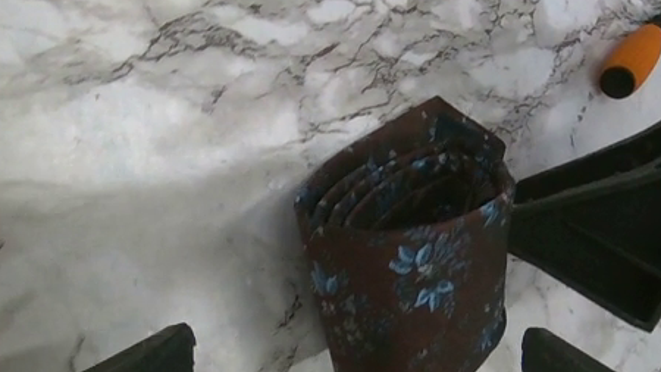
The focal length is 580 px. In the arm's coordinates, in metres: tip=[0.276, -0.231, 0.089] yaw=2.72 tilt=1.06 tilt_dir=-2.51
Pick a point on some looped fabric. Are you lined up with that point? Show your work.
Looped fabric: at (404, 215)
Going straight down, the gripper lands at: (222, 318)
Gap right in the picture ≈ 0.056 m
Gap up in the picture ≈ 0.037 m
Picture right, in the arm's axes = (cos(yaw), sin(yaw)) = (cos(2.72), sin(2.72)) = (-0.912, 0.409)
Picture up, in the arm's axes = (-sin(yaw), cos(yaw)) = (-0.409, -0.912)
Move = gap right * picture right + gap up * picture up = 0.056 * (-0.912, 0.409) + 0.037 * (-0.409, -0.912) = (-0.066, -0.011) m
Goal = tip + move = (0.276, -0.231) + (-0.066, -0.011) = (0.210, -0.242) m
Length of the move = sqrt((-0.066)^2 + (-0.011)^2) = 0.067 m
Lined up (within 0.02 m)? 0.067 >= 0.02, so no
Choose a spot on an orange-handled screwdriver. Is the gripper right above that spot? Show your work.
Orange-handled screwdriver: at (627, 68)
Going straight down, the gripper lands at: (222, 318)
Gap right in the picture ≈ 0.251 m
Gap up in the picture ≈ 0.138 m
Picture right, in the arm's axes = (cos(yaw), sin(yaw)) = (cos(2.72), sin(2.72)) = (-0.912, 0.409)
Picture up, in the arm's axes = (-sin(yaw), cos(yaw)) = (-0.409, -0.912)
Move = gap right * picture right + gap up * picture up = 0.251 * (-0.912, 0.409) + 0.138 * (-0.409, -0.912) = (-0.285, -0.023) m
Goal = tip + move = (0.276, -0.231) + (-0.285, -0.023) = (-0.009, -0.254) m
Length of the move = sqrt((-0.285)^2 + (-0.023)^2) = 0.286 m
Lined up (within 0.02 m)? 0.286 >= 0.02, so no
